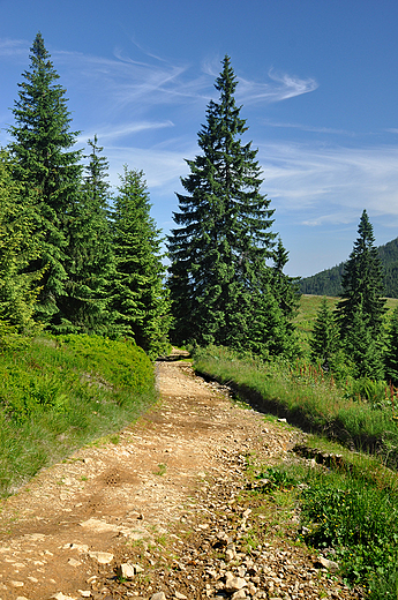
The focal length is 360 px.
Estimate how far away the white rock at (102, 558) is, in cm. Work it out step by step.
Edge pixels: (87, 554), (113, 557)
Real size ≈ 25.6 cm
Size in the image = sqrt((113 - 87)^2 + (557 - 554)^2) = 26 px
Distance = focal length * real size / size in the image = 360 * 25.6 / 26 = 354.5 cm
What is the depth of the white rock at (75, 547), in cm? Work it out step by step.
Edge pixels: (63, 546), (88, 549)
Real size ≈ 26.2 cm
Size in the image = sqrt((88 - 63)^2 + (549 - 546)^2) = 25 px
Distance = focal length * real size / size in the image = 360 * 26.2 / 25 = 377.3 cm
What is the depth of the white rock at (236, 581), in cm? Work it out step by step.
Edge pixels: (224, 584), (246, 584)
Real size ≈ 20.1 cm
Size in the image = 246 - 224 = 22 px
Distance = focal length * real size / size in the image = 360 * 20.1 / 22 = 328.9 cm
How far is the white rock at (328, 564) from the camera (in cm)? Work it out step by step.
Edge pixels: (317, 559), (338, 568)
Real size ≈ 22.3 cm
Size in the image = sqrt((338 - 317)^2 + (568 - 559)^2) = 23 px
Distance = focal length * real size / size in the image = 360 * 22.3 / 23 = 349.0 cm
